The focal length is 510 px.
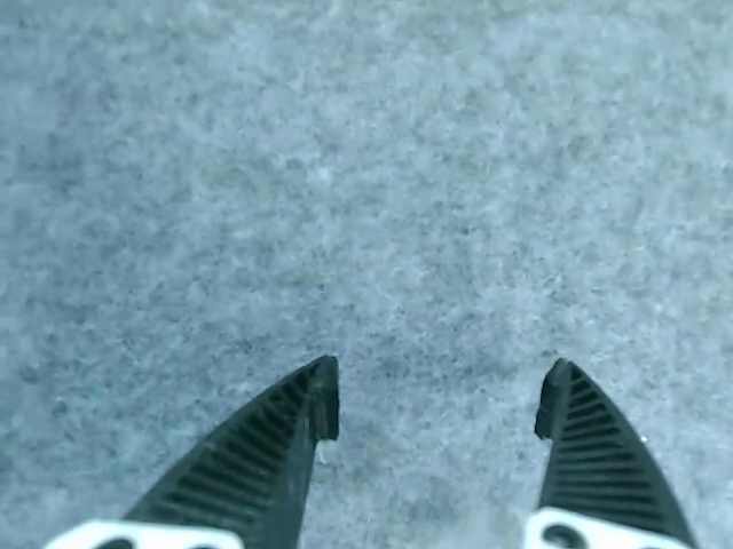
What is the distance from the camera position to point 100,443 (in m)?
0.129

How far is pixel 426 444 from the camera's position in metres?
0.135

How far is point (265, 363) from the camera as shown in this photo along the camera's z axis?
5.23 inches

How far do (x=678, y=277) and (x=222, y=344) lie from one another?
124mm

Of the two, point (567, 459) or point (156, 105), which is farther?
point (156, 105)

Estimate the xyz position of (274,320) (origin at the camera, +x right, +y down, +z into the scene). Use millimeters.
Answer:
(-27, 12, 133)

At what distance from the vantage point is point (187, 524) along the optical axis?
0.078 m

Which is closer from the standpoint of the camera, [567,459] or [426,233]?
[567,459]

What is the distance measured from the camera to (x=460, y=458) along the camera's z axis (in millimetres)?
135

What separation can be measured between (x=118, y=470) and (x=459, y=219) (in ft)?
0.353

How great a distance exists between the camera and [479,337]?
137 mm

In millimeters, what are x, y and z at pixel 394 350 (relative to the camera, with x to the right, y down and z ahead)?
(4, 20, 135)

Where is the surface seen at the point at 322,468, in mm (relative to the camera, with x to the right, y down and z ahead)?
(-15, 50, 133)

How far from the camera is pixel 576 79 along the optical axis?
0.144m

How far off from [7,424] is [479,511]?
12.1 cm

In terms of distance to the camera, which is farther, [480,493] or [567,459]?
[480,493]

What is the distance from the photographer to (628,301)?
0.141 meters

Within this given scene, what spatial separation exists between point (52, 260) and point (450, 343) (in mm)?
104

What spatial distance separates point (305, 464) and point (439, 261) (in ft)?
0.204

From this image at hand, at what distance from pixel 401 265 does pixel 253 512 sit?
73 mm

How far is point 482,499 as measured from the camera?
5.31 inches
